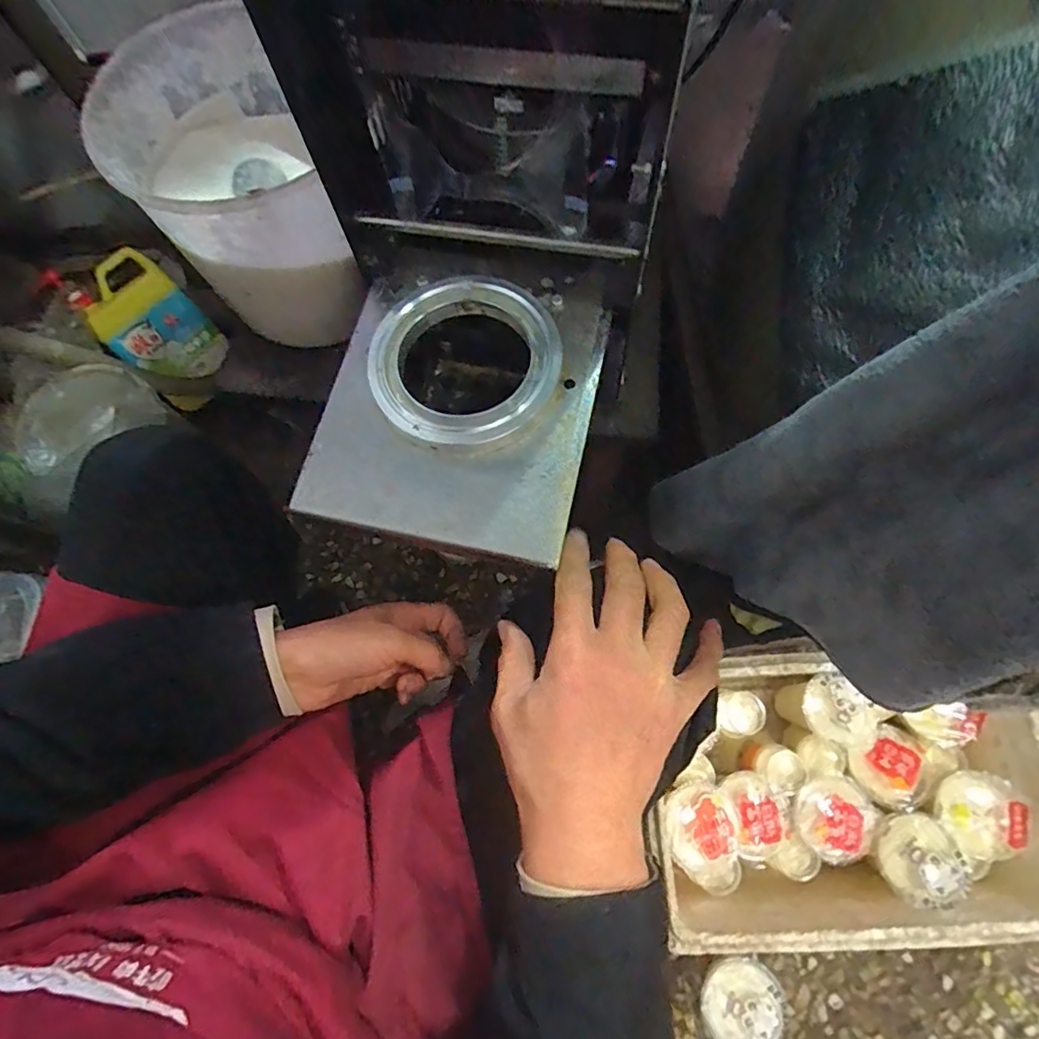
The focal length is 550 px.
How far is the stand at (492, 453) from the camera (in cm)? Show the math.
Opposite edges: (512, 250), (437, 549)
Physical size ≈ 20.5 cm
Size in pixels = √((512 − 437)² + (549 − 250)²) = 308 px
Distance from the camera = focal length × physical size / size in pixels = 550 × 20.5 / 308 = 36.6 cm
